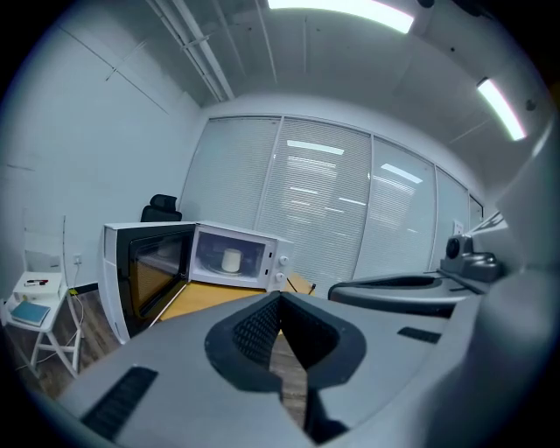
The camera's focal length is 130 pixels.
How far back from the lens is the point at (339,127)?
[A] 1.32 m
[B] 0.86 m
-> [A]
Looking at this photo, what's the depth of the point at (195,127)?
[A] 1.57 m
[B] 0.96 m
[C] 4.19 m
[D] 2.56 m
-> [A]
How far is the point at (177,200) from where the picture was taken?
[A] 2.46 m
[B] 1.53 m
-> [B]
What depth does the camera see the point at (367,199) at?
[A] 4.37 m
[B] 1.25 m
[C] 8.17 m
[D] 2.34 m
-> [B]
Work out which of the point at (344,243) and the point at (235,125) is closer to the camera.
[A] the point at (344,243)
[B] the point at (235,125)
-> [A]
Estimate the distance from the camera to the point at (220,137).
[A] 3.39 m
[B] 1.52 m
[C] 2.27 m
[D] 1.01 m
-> [B]
